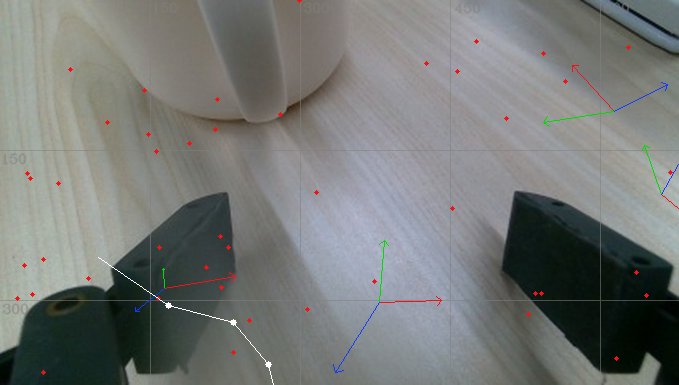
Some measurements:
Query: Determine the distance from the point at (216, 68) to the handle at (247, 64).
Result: 0.044 meters
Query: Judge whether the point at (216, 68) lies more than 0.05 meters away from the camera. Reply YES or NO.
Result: YES
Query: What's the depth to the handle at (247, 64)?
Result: 0.067 meters
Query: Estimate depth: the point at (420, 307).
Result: 0.098 meters
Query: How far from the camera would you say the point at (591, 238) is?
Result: 0.065 meters
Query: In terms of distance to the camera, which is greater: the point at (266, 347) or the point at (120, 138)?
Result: the point at (120, 138)
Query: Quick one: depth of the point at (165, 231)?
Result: 0.070 meters
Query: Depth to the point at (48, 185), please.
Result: 0.118 meters
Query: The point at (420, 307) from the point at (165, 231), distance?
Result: 0.069 meters
